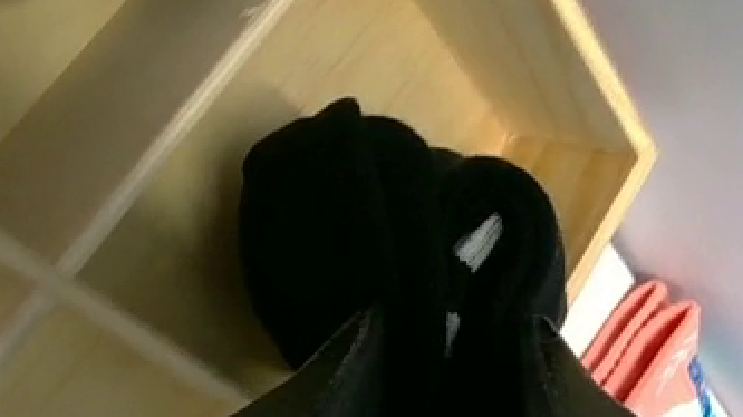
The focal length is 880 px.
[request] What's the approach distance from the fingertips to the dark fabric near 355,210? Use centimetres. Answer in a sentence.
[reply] The along-axis distance from the fingertips to the dark fabric near 355,210 works out to 1.8cm.
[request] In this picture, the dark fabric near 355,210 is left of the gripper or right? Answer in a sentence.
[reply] In the photo, the dark fabric near 355,210 is found to the left of the gripper.
